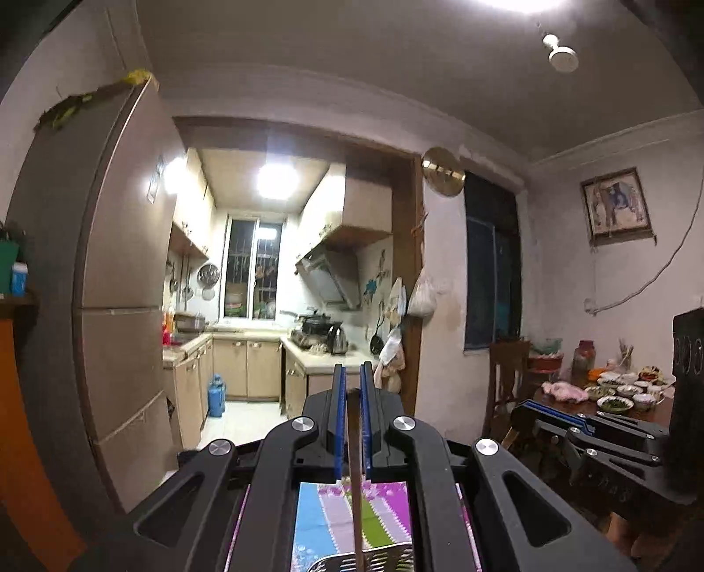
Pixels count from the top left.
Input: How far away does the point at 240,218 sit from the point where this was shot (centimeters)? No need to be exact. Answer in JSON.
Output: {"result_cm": 327}
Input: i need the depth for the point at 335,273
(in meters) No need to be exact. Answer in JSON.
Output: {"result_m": 2.30}
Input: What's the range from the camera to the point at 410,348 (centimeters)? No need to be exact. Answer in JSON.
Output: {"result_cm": 152}
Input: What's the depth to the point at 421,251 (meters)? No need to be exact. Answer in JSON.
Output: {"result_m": 1.51}
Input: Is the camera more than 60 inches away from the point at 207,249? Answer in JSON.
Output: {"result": true}
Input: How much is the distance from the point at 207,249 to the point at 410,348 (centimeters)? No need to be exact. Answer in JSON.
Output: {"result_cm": 255}
